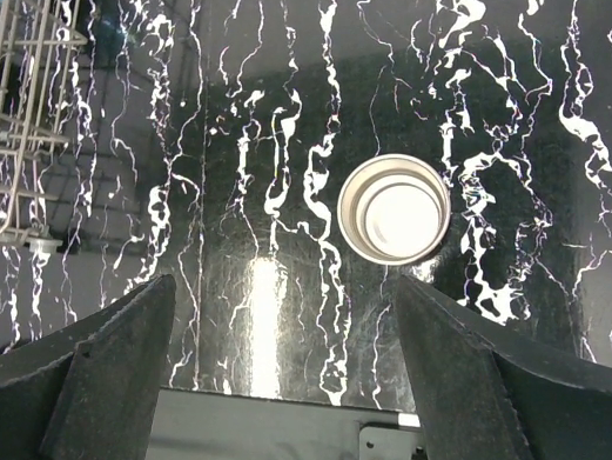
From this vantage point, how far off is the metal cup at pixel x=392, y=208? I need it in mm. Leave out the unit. 403
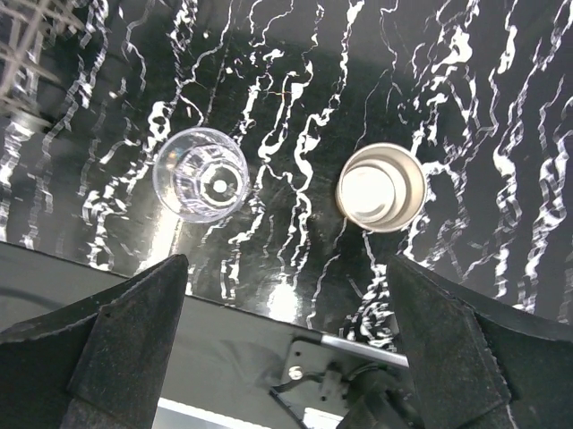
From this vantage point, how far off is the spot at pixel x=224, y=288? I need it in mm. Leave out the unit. 394
